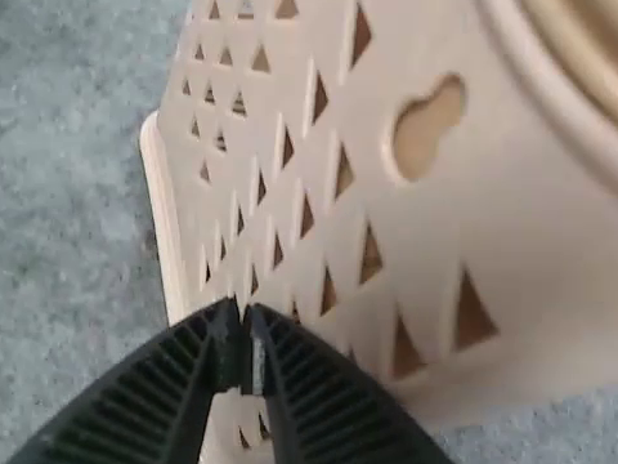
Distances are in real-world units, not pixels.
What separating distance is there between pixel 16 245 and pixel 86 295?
3.0cm

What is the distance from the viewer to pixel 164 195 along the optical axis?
21.1 cm

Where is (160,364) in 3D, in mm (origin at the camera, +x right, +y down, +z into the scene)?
(-27, 24, 106)

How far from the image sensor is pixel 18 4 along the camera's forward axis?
23.9 centimetres

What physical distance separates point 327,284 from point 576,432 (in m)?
0.163

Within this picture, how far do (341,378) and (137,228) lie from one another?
0.130m

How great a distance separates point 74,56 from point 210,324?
165 millimetres

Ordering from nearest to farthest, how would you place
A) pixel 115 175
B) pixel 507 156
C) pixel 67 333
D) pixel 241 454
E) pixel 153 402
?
1. pixel 507 156
2. pixel 153 402
3. pixel 241 454
4. pixel 67 333
5. pixel 115 175

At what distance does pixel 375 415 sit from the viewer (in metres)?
0.094

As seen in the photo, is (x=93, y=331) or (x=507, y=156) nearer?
(x=507, y=156)

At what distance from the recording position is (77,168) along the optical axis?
213 millimetres

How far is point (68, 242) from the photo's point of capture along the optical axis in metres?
0.200

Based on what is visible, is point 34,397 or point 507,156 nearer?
point 507,156

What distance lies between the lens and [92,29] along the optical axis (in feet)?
0.805

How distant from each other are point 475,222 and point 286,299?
0.195ft

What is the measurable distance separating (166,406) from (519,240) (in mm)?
60

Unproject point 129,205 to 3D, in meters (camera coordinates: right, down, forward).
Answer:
(-0.067, -0.010, 0.213)

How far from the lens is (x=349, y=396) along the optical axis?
98 millimetres

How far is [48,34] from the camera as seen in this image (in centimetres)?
23.7

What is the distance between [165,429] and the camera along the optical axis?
9.0 centimetres

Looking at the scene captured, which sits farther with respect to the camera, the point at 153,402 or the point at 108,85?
the point at 108,85

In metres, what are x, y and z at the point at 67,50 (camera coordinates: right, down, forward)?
(-0.100, -0.075, 0.236)

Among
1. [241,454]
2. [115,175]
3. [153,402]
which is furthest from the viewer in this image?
[115,175]
